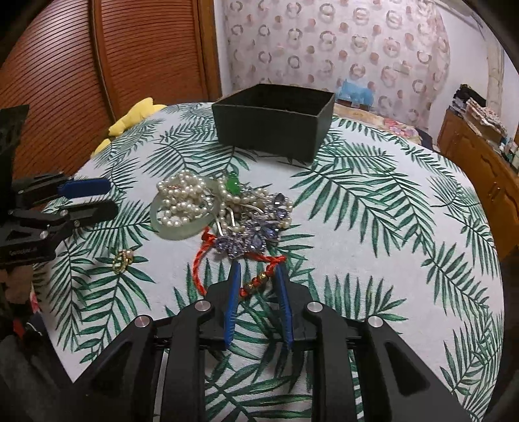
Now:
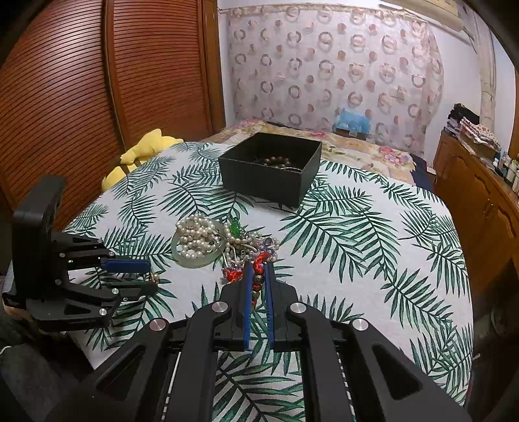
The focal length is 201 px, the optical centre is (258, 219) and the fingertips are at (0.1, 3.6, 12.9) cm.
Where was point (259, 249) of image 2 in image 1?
[267, 210]
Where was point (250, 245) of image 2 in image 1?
[253, 206]
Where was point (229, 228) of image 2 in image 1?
[224, 184]
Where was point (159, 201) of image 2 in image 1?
[142, 163]
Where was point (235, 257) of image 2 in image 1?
[233, 222]
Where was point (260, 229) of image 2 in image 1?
[267, 186]
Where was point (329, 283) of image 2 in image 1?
[361, 258]
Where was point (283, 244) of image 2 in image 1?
[298, 205]
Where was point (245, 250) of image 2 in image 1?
[247, 213]
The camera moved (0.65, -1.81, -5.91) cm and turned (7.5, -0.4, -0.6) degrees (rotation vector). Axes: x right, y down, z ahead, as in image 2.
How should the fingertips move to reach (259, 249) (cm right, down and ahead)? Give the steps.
Same point in image 1: (267, 210)
Lens distortion: small
Without the rotation = (267, 210) rotated by (-7.5, 0.4, 0.6) degrees = (268, 236)
Disparity in y = 236 - 249 = -13 px
Pixels from centre = 236 - 219 = 17 px
Depth = (focal length * move down - pixels from centre * move ahead) / disparity = (201 * (-1.81) - 17 * (-5.91)) / (-13) = (-363.81 - (-100.47)) / (-13) = -263.34 / (-13) = 20.3 cm
Right of the camera = (x - centre x) * depth / focal length = (259 - 258) * 20.3 / 201 = 0.1 cm
Down from the camera = (y - centre y) * depth / focal length = (249 - 219) * 20.3 / 201 = 3.0 cm
Offset = (right, down, depth) - fingertips = (0.1, 3.0, 20.3) - (0.1, 3.6, 12.9) = (0.0, -0.6, 7.4) cm
Between the fingers? no
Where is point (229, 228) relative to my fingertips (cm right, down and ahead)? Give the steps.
Same point in image 1: (224, 184)
Lens distortion: small
Without the rotation = (224, 184) rotated by (-7.5, 0.4, 0.6) degrees = (226, 210)
Disparity in y = 210 - 228 = -18 px
Pixels from centre = 210 - 219 = -9 px
Depth = (focal length * move down - pixels from centre * move ahead) / disparity = (201 * (-1.81) - (-9) * (-5.91)) / (-18) = (-363.81 - 53.19) / (-18) = -417 / (-18) = 23.2 cm
Right of the camera = (x - centre x) * depth / focal length = (229 - 258) * 23.2 / 201 = -3.3 cm
Down from the camera = (y - centre y) * depth / focal length = (228 - 219) * 23.2 / 201 = 1.0 cm
Offset = (right, down, depth) - fingertips = (-3.3, 1.0, 23.2) - (0.1, 3.6, 12.9) = (-3.4, -2.6, 10.3) cm
Between the fingers? no
